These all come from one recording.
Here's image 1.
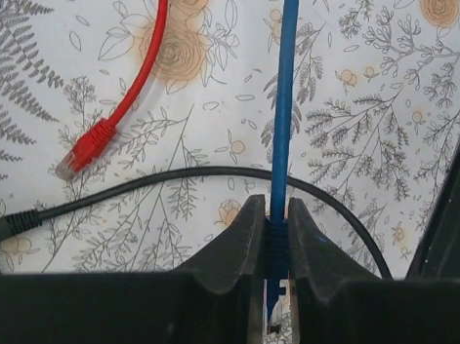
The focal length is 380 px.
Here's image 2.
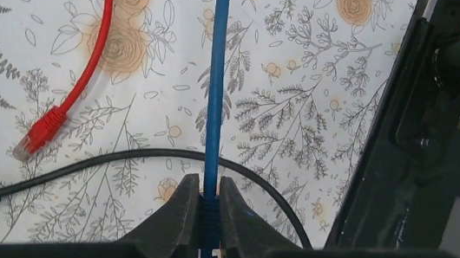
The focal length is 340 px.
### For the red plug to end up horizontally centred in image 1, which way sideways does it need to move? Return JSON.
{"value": "right"}

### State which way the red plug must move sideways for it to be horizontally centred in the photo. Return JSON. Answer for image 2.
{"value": "right"}

